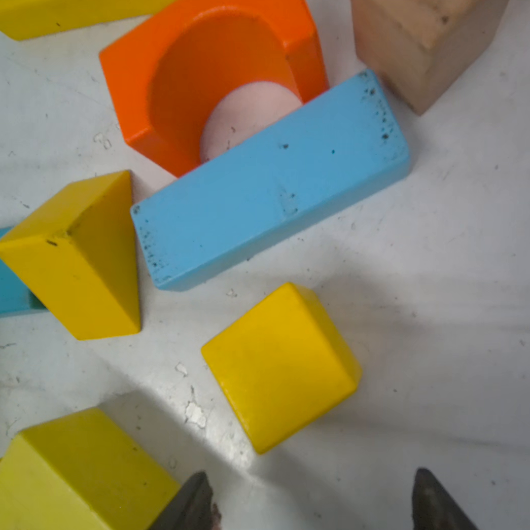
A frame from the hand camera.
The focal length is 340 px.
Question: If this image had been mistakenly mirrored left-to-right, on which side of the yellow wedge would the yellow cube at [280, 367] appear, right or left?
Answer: left

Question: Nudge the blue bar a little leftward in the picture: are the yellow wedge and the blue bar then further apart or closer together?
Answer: closer together

